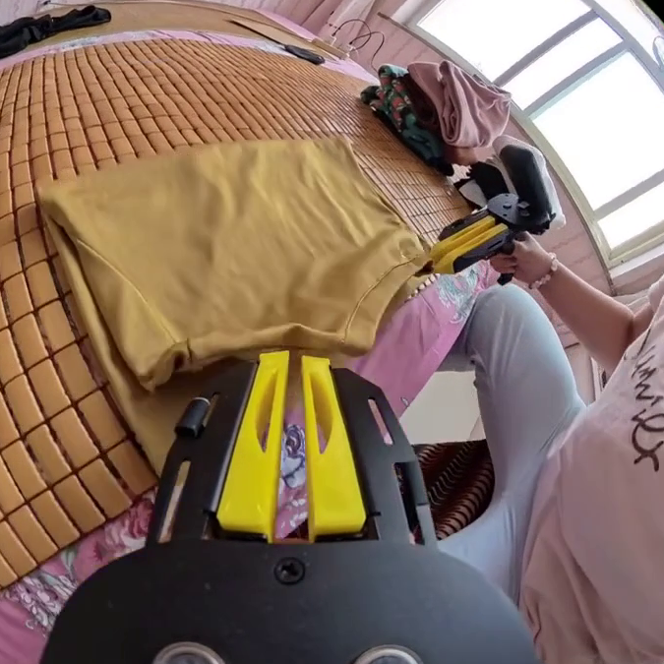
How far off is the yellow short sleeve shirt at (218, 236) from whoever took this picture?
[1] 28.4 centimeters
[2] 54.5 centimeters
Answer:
1
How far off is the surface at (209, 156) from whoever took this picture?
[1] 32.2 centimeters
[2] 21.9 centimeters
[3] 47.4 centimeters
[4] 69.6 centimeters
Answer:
1
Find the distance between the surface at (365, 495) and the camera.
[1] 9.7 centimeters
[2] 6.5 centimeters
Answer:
2
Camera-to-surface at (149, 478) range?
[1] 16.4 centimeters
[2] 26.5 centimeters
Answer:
1
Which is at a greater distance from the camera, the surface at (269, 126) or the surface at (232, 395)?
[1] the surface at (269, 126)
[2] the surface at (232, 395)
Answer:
1
